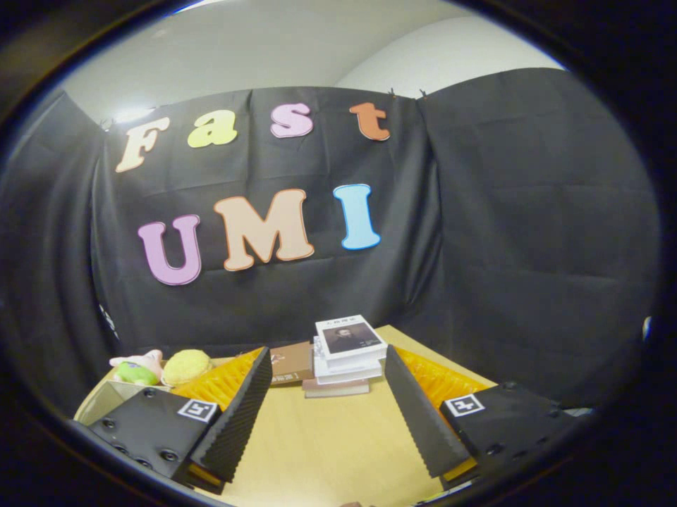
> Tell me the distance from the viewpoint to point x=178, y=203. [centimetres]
83.1 cm
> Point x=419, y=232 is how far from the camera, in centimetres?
106.0 cm
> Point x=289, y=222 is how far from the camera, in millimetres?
948 mm
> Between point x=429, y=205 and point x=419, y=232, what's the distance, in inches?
6.8 in
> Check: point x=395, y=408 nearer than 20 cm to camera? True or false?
False
